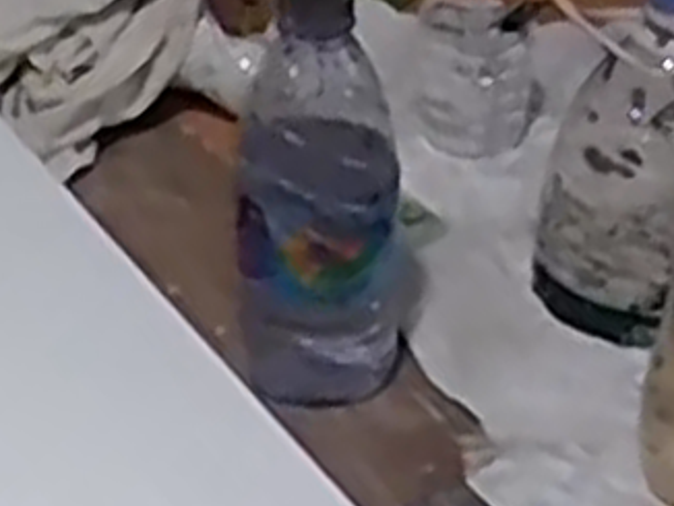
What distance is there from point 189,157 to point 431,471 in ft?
0.893

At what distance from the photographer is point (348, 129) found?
640 millimetres

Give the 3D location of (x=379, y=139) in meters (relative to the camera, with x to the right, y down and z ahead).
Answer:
(0.017, -0.047, 0.649)

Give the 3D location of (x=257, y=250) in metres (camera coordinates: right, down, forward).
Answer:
(-0.034, -0.001, 0.664)

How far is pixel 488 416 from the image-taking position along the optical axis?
689mm

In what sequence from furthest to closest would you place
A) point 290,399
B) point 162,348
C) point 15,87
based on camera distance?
point 15,87
point 290,399
point 162,348

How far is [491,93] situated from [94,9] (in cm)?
22.3

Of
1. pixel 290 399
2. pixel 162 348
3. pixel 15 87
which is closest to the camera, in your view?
pixel 162 348

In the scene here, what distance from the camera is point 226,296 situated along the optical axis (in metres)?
0.757

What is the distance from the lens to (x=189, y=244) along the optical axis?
0.794 m

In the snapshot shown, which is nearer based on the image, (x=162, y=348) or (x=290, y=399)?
(x=162, y=348)

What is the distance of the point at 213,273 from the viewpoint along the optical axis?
77.0 cm

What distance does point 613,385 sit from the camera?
70.5 centimetres

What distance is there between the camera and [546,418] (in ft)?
2.275

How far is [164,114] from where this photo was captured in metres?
0.900

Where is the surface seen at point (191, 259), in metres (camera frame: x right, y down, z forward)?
(-0.073, 0.003, 0.784)

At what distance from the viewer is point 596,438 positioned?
67.7 cm

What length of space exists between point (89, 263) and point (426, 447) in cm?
23.8

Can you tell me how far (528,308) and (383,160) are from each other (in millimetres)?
137

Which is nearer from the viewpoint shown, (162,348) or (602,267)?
(162,348)

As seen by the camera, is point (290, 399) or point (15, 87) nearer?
point (290, 399)

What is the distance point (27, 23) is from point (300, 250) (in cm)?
28.4

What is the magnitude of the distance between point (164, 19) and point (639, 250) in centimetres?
31.1
